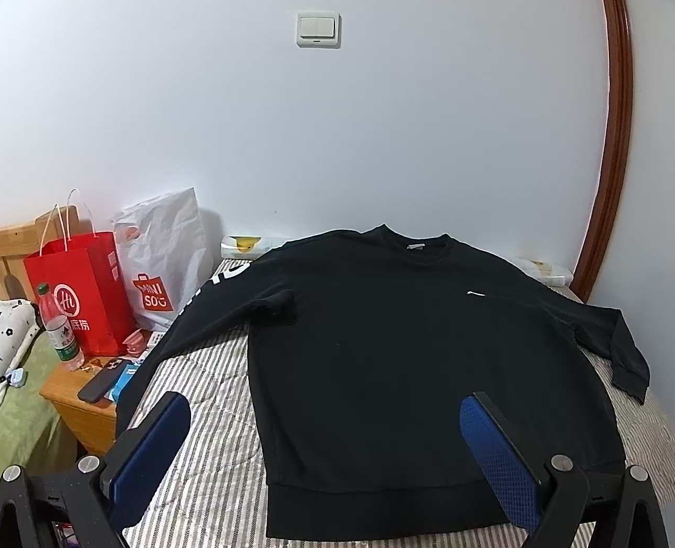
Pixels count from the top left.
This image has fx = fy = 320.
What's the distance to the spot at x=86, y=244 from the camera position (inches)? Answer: 23.4 inches, roughly.
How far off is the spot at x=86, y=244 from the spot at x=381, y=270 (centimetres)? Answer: I'd say 69.1 centimetres.
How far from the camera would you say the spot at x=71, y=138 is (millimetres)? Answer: About 594 millimetres.
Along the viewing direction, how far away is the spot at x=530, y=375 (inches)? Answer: Its depth is about 16.6 inches.
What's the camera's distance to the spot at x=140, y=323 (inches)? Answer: Maybe 27.5 inches.
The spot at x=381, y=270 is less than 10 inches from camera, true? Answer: No
